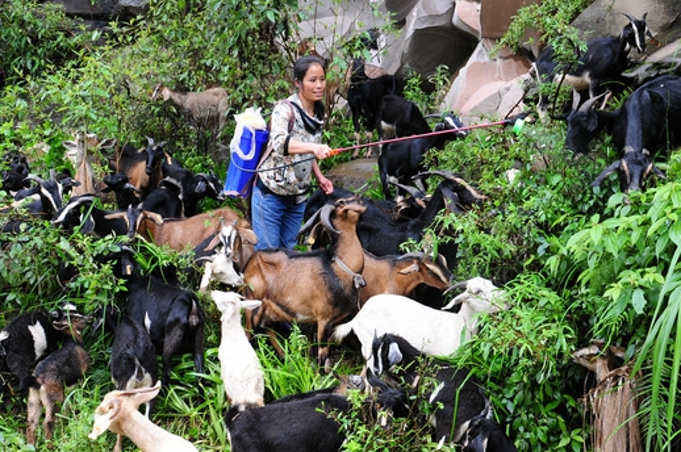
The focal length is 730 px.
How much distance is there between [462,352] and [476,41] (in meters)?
6.32

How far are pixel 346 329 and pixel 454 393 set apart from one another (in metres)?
1.09

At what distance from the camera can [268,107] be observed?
7549mm

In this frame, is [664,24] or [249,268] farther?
[664,24]

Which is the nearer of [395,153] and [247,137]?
[247,137]

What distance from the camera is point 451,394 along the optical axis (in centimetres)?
382

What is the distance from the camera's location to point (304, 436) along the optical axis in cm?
374

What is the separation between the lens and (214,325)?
5238 mm

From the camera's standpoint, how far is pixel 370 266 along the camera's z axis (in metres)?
5.02

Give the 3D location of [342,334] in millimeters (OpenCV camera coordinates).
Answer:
(15, 706, 4747)

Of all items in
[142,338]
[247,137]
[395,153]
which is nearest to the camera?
[142,338]

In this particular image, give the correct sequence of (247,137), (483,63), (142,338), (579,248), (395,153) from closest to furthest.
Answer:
(579,248) < (142,338) < (247,137) < (395,153) < (483,63)

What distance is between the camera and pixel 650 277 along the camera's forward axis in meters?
3.05

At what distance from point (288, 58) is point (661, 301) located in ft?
17.5

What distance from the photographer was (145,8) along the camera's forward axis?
11659 millimetres

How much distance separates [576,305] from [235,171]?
9.91 feet

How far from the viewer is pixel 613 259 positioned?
3462 millimetres

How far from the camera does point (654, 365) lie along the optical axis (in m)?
2.88

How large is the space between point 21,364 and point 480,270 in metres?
3.00

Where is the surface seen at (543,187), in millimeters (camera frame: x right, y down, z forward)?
(1292, -246, 4587)

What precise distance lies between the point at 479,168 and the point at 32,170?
15.6ft

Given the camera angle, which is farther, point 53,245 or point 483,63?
point 483,63

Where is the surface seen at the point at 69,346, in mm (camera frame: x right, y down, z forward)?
(-1755, 782, 4826)
